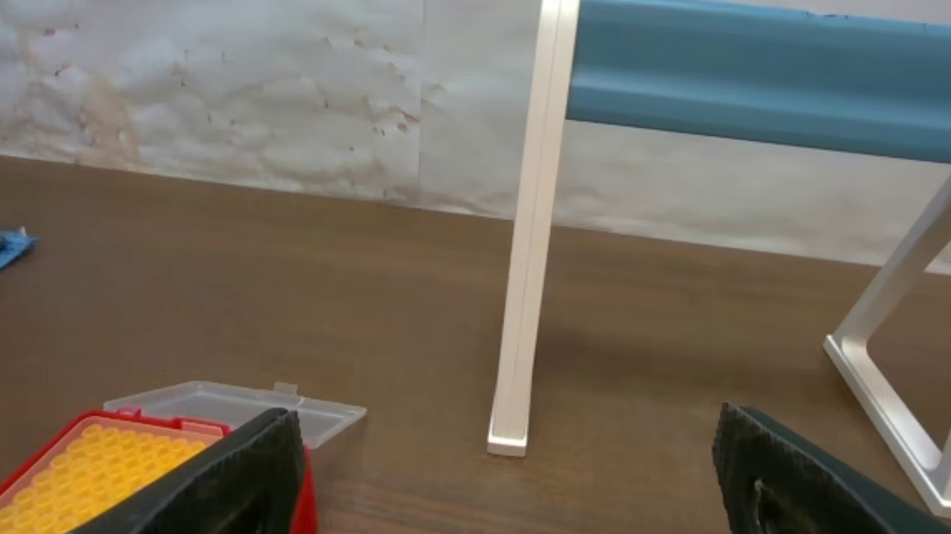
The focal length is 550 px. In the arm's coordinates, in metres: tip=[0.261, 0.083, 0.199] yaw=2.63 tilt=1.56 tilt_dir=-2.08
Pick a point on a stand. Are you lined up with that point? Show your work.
Stand: at (780, 59)
Spot straight below the gripper: below the image
Gap right in the image ≈ 0.141 m
Gap up in the image ≈ 0.240 m
Image right, in the arm's axes = (cos(yaw), sin(yaw)) = (cos(2.63), sin(2.63)) = (-0.872, 0.490)
Image up, in the arm's axes = (-sin(yaw), cos(yaw)) = (-0.490, -0.872)
Move = gap right × image right + gap up × image up = 0.141 × (-0.872, 0.490) + 0.240 × (-0.490, -0.872) = (-0.241, -0.140) m
Target = tip + move = (0.261, 0.083) + (-0.241, -0.140) = (0.020, -0.057) m
Length of the move = √((-0.241)² + (-0.140)²) = 0.279 m
Lined up (within 0.02 m)? 0.279 ≥ 0.02, so no
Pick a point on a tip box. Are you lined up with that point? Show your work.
Tip box: at (97, 459)
Spot straight below the gripper: below the image
Gap right in the image ≈ -0.193 m
Gap up in the image ≈ 0.104 m
Image right, in the arm's axes = (cos(yaw), sin(yaw)) = (cos(2.63), sin(2.63)) = (-0.872, 0.490)
Image up, in the arm's axes = (-sin(yaw), cos(yaw)) = (-0.490, -0.872)
Move = gap right × image right + gap up × image up = -0.193 × (-0.872, 0.490) + 0.104 × (-0.490, -0.872) = (0.117, -0.185) m
Target = tip + move = (0.261, 0.083) + (0.117, -0.185) = (0.378, -0.102) m
Length of the move = √(0.117² + (-0.185)²) = 0.219 m
Lined up (within 0.02 m)? 0.219 ≥ 0.02, so no
